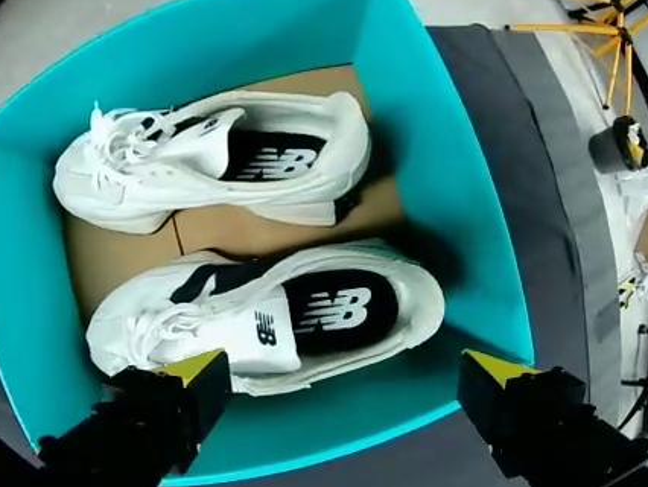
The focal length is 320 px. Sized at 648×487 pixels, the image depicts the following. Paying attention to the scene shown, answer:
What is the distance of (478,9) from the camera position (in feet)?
3.864

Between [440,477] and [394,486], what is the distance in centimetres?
5.7

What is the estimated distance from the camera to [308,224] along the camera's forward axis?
28.5cm

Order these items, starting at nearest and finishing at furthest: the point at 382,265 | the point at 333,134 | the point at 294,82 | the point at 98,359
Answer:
the point at 333,134 → the point at 382,265 → the point at 98,359 → the point at 294,82

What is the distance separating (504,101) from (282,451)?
408 millimetres

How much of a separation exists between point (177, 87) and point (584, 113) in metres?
1.868

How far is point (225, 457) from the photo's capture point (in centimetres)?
15.7

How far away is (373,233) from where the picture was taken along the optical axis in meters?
0.288

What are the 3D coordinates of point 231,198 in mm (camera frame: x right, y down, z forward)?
(-59, -28, 198)

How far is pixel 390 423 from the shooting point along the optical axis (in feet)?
0.504

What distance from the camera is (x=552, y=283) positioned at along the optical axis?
30.6 cm

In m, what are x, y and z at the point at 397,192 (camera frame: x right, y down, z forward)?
(0.069, -0.048, 0.291)

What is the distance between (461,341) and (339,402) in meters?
0.105

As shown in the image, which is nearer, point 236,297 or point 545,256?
point 236,297

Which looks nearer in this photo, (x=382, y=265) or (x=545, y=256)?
(x=382, y=265)

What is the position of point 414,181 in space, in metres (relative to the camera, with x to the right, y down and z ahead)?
(0.074, -0.050, 0.251)

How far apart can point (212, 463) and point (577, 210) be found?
18.09 inches

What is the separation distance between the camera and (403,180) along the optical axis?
0.891 feet

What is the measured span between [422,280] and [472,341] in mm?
82

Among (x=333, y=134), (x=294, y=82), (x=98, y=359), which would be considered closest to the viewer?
(x=333, y=134)

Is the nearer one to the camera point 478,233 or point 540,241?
point 478,233

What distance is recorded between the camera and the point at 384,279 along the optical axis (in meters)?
0.237

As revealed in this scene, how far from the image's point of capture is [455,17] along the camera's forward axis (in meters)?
1.163
